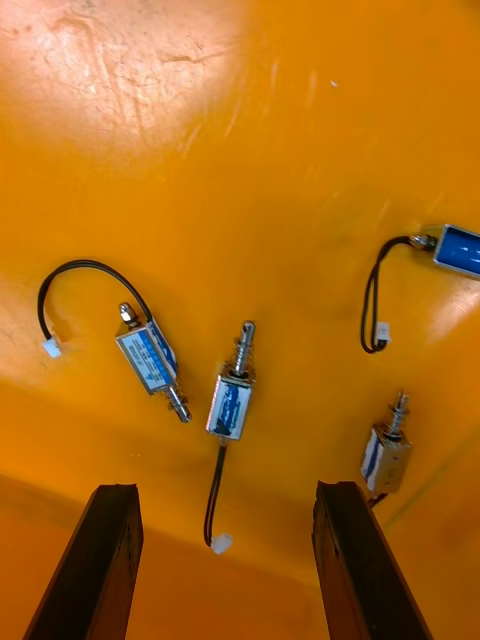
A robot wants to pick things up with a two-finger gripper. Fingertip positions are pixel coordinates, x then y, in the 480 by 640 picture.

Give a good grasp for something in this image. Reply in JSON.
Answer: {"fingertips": [[347, 431], [420, 432]]}

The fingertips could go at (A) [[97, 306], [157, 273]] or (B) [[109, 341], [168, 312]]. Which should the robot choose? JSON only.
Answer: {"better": "B", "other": "slips"}

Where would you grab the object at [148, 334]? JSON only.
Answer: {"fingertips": [[121, 380], [199, 345]]}

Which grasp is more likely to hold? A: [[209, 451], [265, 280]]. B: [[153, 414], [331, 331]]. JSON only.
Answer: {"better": "A", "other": "blocked"}

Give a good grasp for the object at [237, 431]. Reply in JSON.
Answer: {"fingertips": [[197, 377], [267, 389]]}

